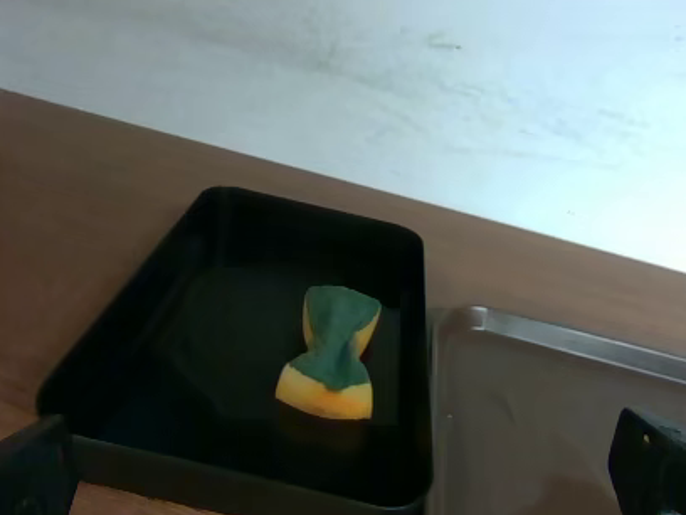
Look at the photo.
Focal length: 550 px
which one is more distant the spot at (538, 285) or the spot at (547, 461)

the spot at (538, 285)

